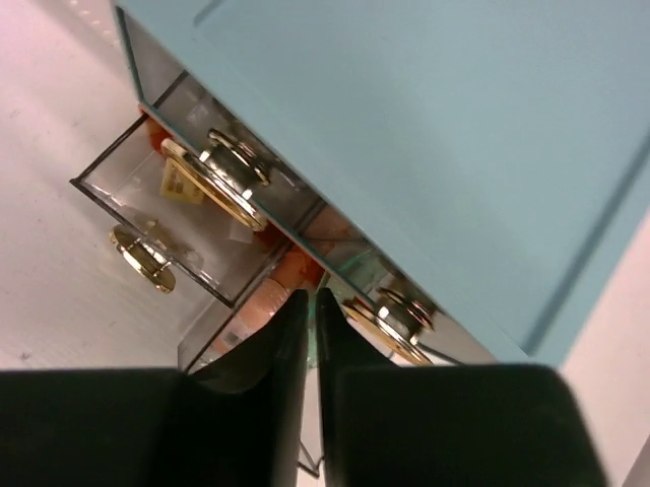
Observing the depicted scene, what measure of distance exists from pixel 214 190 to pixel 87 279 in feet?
0.424

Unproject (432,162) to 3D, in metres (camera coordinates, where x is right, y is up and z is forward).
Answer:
(0.030, 0.024, 0.116)

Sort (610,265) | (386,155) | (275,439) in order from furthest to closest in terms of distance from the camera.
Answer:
(610,265) > (386,155) > (275,439)

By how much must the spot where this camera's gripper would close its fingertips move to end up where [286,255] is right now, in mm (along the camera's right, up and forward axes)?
(-14, 15, 42)

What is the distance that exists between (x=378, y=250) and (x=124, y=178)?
0.168 meters

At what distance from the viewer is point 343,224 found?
113 millimetres

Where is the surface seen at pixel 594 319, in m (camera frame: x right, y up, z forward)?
(0.236, -0.064, 0.350)

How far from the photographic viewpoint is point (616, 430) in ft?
0.101

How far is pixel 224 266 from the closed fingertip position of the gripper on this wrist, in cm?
10.3

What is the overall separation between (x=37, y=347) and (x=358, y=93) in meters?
0.205

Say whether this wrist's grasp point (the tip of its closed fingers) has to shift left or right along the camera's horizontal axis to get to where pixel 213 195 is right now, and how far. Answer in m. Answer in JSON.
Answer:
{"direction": "left", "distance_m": 0.032}

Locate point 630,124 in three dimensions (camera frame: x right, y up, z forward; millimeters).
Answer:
(112, 45, 147)

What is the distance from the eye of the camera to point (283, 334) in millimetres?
104

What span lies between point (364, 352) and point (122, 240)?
131mm

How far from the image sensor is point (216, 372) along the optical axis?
0.250ft

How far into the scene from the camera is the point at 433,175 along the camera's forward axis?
0.116 m

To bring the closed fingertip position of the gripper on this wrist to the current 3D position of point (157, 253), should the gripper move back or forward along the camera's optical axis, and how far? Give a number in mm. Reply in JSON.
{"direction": "forward", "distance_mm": 20}

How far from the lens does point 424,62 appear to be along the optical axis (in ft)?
0.377

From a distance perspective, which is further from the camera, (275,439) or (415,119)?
(415,119)

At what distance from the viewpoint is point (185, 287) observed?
0.228m

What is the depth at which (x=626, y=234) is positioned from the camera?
0.467 ft

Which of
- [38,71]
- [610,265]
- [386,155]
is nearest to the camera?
[386,155]

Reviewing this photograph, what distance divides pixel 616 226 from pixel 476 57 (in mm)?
79

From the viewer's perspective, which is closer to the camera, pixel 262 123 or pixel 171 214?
pixel 262 123

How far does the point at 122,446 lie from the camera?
3.2cm

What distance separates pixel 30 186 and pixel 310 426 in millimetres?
206
